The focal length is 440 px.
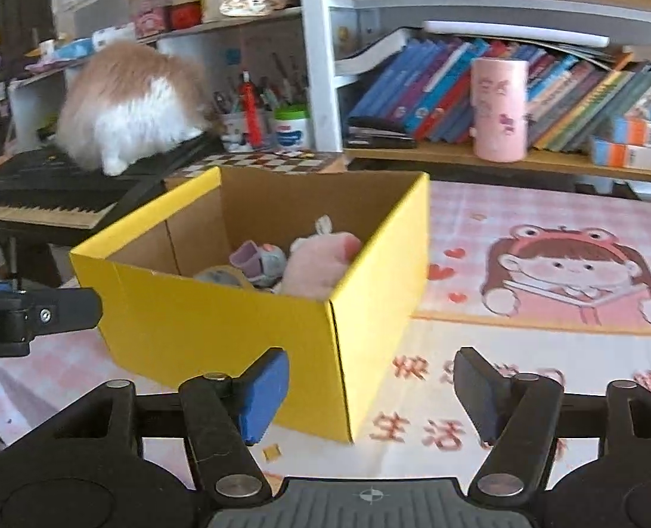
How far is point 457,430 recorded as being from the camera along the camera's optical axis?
0.924 feet

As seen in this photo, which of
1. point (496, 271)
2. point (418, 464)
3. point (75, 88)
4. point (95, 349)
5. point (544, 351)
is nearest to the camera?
point (418, 464)

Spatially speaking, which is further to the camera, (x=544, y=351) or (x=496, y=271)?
(x=496, y=271)

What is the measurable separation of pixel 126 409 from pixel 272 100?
0.976 meters

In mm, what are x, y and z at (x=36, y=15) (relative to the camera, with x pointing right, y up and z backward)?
(-1178, 958, -1279)

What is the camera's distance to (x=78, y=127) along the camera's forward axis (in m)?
0.725

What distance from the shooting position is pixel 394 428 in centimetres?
29.1

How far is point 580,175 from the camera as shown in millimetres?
657

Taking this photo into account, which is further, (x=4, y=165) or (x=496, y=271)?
(x=4, y=165)

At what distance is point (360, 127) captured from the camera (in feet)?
2.559

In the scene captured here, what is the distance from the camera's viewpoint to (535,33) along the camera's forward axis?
23.30 inches

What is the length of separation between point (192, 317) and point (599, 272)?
1.351 feet

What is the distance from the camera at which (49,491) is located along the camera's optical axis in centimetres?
5.1

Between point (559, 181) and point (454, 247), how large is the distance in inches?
13.07

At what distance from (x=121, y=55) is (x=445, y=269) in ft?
2.343

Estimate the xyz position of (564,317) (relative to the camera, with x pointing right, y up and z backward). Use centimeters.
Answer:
(21.9, -5.1, -36.6)

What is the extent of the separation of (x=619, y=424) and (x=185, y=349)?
0.286 meters

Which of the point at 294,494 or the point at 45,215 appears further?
the point at 45,215

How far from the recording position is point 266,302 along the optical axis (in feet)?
0.791

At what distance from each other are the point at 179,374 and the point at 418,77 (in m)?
0.638

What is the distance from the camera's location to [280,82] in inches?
37.89

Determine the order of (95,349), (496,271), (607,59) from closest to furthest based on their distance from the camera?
1. (95,349)
2. (496,271)
3. (607,59)

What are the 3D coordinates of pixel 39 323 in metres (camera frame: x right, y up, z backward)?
(-0.113, -0.024, -0.148)
